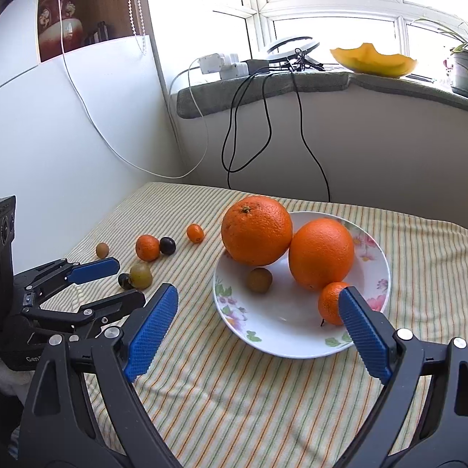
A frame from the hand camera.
[request] depth of the small brown round fruit at (259, 280)
(Unit: millimetres) Return JSON.
[reply] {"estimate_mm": 222}
[request] Would you mind estimating how wide the small brown round fruit at (259, 280) is (millimetres)? Return JSON.
[reply] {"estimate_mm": 25}
[request] Which sits further from the lens, the striped cloth at (227, 403) or the white flowered plate at (279, 322)? Return JSON.
[reply] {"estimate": "white flowered plate"}
